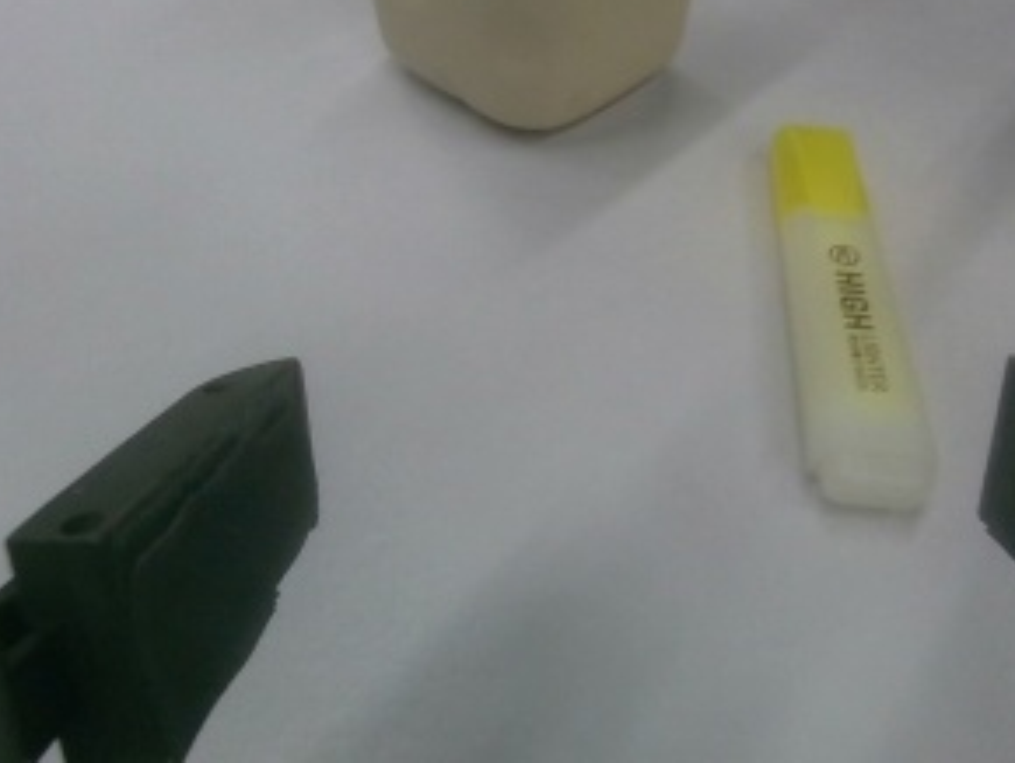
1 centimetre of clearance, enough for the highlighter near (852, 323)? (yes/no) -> no
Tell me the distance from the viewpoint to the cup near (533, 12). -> Somewhere near 19.4 centimetres.
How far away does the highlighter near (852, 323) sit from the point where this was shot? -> Roughly 17.0 centimetres from the viewpoint.
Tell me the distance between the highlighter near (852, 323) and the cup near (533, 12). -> About 11.1 centimetres, straight-line.
